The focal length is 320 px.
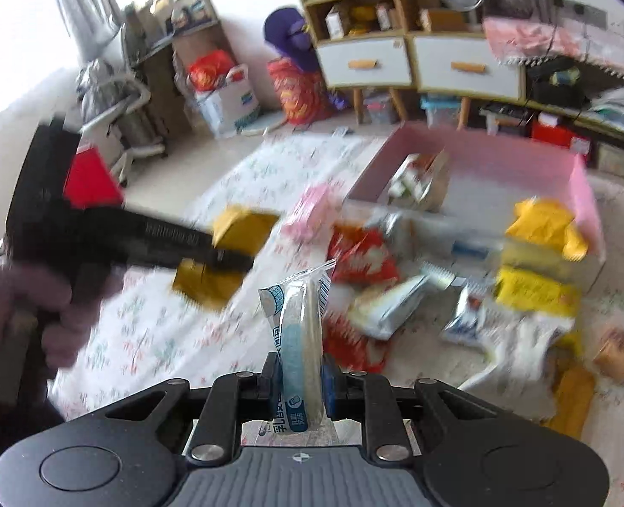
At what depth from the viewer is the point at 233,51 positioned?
1.591 m

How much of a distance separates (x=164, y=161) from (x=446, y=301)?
6.461 feet

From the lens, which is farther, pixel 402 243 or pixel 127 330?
pixel 127 330

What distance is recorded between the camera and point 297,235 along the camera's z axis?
1.115ft

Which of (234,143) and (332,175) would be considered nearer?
(332,175)

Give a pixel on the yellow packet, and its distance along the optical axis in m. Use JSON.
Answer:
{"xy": [232, 239], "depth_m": 0.249}

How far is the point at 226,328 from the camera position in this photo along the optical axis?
29.3 cm

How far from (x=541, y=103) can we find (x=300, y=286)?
108.4cm

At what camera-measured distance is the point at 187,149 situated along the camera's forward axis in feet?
5.898

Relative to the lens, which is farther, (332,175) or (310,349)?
(332,175)

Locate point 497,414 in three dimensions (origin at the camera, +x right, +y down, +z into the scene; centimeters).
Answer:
(4.7, 3.9, 6.2)

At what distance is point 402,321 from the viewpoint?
226 millimetres

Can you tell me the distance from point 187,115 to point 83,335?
2.070 m

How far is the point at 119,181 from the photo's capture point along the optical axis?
172.5 centimetres

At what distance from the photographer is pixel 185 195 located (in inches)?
53.06

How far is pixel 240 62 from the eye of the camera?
1.618m

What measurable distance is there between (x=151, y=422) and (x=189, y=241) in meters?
0.123

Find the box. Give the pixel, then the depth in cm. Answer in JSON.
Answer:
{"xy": [520, 165], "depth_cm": 33.1}

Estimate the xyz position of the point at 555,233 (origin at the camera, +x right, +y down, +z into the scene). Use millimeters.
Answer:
(192, -21, 195)
